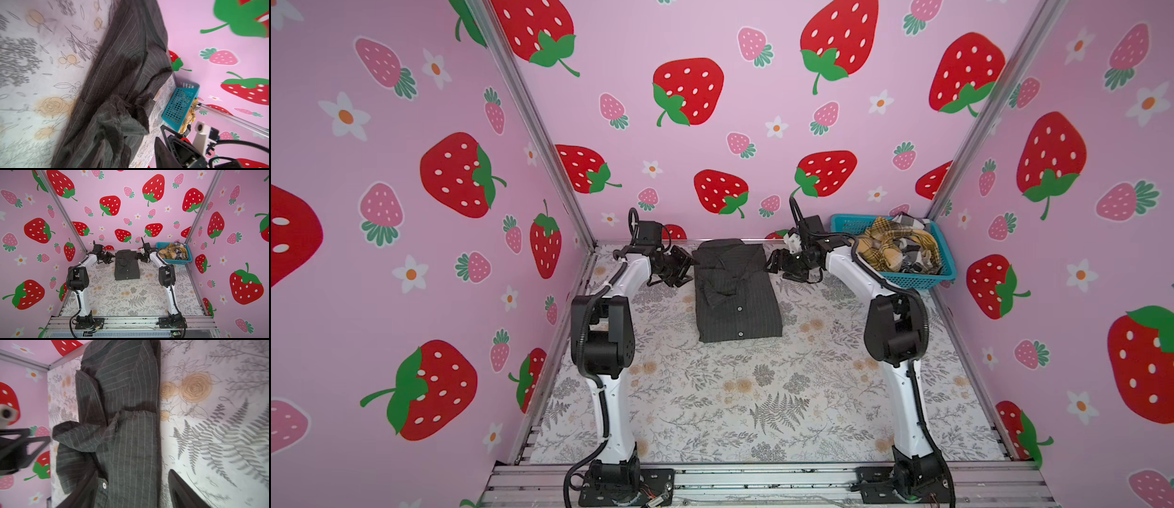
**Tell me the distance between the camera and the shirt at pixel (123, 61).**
185 millimetres

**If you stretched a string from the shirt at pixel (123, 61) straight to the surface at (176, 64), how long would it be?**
286 millimetres

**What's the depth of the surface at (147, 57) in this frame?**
207 millimetres

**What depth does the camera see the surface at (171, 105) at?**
511 millimetres

